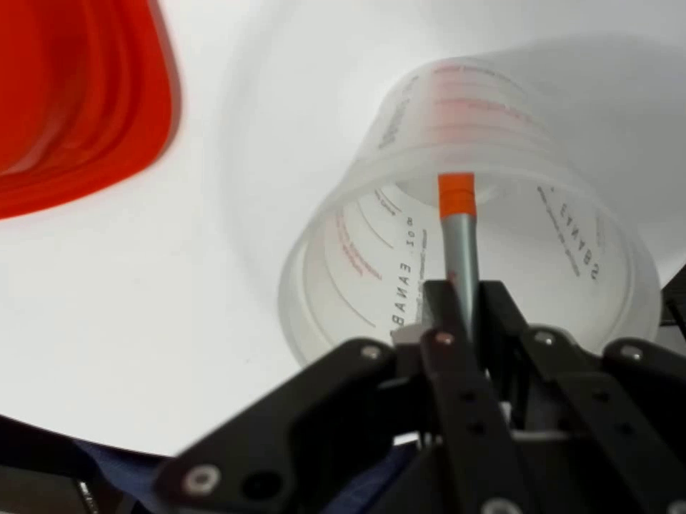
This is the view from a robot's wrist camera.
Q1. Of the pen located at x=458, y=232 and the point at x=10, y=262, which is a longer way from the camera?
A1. the point at x=10, y=262

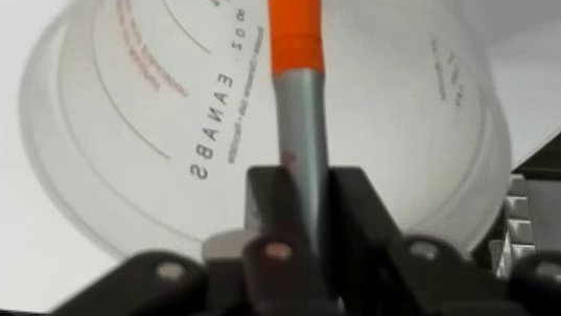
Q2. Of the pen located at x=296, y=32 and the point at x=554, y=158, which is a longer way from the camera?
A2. the point at x=554, y=158

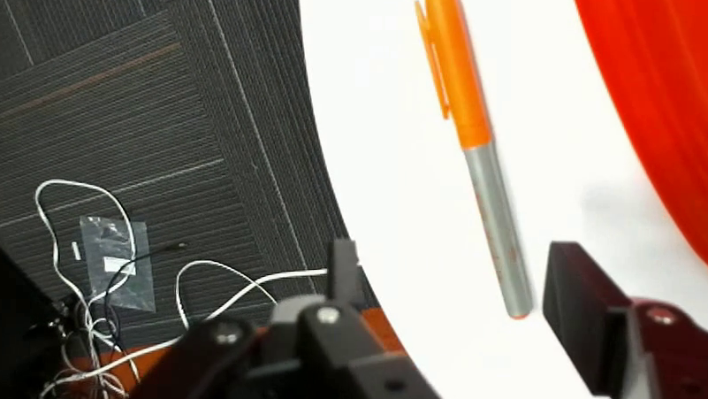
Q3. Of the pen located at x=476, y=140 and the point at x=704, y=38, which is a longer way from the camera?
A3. the pen located at x=476, y=140

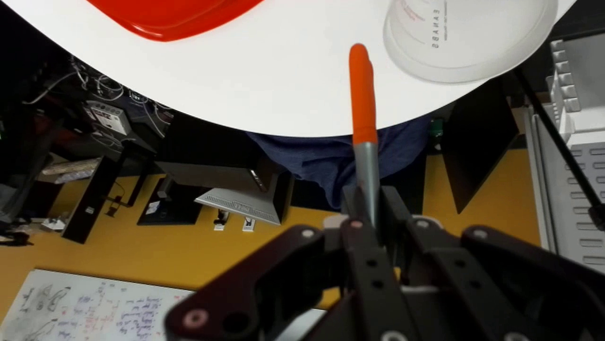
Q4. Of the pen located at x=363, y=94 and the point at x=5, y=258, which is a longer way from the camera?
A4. the point at x=5, y=258

